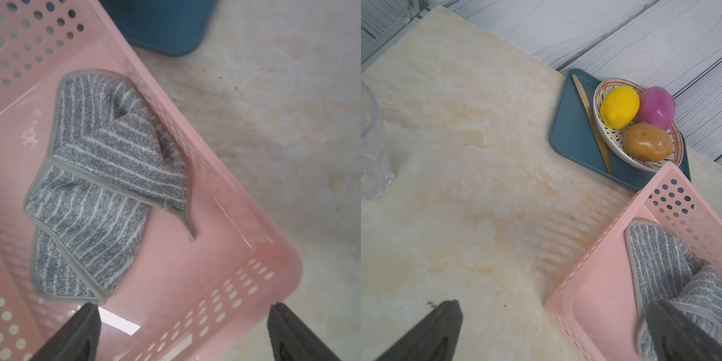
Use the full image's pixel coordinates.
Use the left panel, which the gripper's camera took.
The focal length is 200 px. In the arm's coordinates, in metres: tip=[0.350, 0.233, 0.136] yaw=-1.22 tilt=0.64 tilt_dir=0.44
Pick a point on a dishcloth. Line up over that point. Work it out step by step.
Dishcloth: at (98, 193)
Spot straight below the gripper: (198, 259)
Gap right in the image ≈ -0.103 m
Gap up in the image ≈ 0.061 m
Image right, in the arm's axes = (cos(yaw), sin(yaw)) = (cos(-1.22), sin(-1.22)) = (0.344, -0.939)
Image up, in the arm's axes = (-sin(yaw), cos(yaw)) = (0.939, 0.344)
Move = gap right × image right + gap up × image up = -0.103 × (0.344, -0.939) + 0.061 × (0.939, 0.344) = (0.022, 0.118) m
New position = tip + move = (0.350, 0.233) + (0.022, 0.118) = (0.372, 0.351) m
Length of the move = √(0.022² + 0.118²) = 0.120 m
Lined up before moving (within 0.02 m)? 0.120 ≥ 0.02, so no
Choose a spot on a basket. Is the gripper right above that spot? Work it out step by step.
Basket: at (217, 174)
Spot straight below the gripper: (198, 259)
Gap right in the image ≈ 0.016 m
Gap up in the image ≈ 0.066 m
Image right, in the arm's axes = (cos(yaw), sin(yaw)) = (cos(-1.22), sin(-1.22)) = (0.344, -0.939)
Image up, in the arm's axes = (-sin(yaw), cos(yaw)) = (0.939, 0.344)
Move = gap right × image right + gap up × image up = 0.016 × (0.344, -0.939) + 0.066 × (0.939, 0.344) = (0.067, 0.008) m
New position = tip + move = (0.350, 0.233) + (0.067, 0.008) = (0.417, 0.241) m
Length of the move = √(0.067² + 0.008²) = 0.067 m
Lined up (within 0.02 m)? 0.067 ≥ 0.02, so no
